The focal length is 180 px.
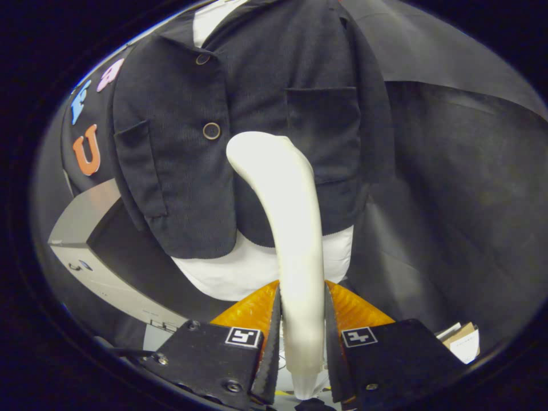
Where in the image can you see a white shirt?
[244, 274]

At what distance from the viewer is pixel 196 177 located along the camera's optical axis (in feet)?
0.536

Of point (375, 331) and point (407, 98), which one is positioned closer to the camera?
point (375, 331)

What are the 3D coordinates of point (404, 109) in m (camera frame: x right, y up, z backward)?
(0.324, 0.299, -0.324)

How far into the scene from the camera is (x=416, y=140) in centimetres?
33.8

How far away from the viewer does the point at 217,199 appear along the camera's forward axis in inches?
6.70

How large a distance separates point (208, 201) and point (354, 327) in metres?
0.165

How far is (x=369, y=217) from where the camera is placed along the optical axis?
0.692 m

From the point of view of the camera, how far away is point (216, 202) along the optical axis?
0.171 meters

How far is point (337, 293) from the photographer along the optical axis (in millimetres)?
108

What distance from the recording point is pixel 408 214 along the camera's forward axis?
48.1 centimetres

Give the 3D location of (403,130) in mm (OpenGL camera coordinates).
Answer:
(341, 244, -369)

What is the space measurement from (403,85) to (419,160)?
0.243 metres

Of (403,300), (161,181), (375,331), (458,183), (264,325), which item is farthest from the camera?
(403,300)

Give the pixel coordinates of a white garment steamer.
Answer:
(287,205)

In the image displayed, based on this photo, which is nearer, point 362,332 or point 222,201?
point 362,332

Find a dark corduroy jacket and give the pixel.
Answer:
(233, 114)

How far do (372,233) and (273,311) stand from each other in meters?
0.736

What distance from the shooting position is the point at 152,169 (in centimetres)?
15.7

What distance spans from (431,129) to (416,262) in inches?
19.92
